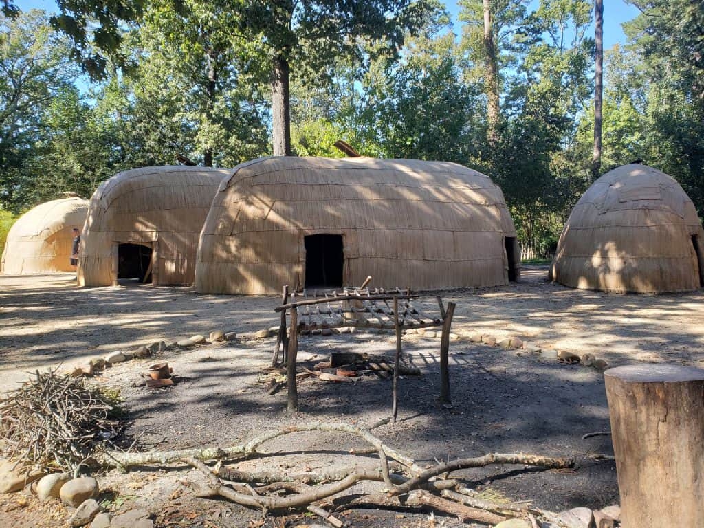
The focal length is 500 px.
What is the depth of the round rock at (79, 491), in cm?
289.3
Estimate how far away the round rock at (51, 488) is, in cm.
298.6
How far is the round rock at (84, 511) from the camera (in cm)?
270.7
